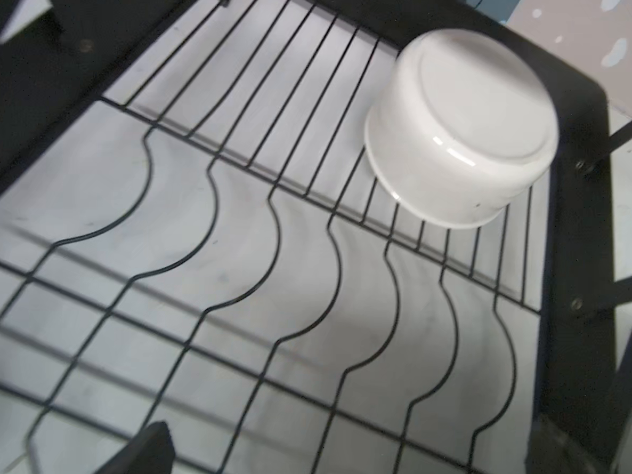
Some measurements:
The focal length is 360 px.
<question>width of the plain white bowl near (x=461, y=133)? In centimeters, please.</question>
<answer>It's about 10.9 centimeters across.</answer>
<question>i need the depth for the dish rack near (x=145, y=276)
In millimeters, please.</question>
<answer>I'd estimate 177 millimeters.</answer>
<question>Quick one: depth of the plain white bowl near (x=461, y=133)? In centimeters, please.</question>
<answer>It's roughly 18.1 centimeters from the lens.</answer>
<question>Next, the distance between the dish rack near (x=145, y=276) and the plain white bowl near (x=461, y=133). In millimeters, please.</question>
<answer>That's roughly 171 millimeters.</answer>
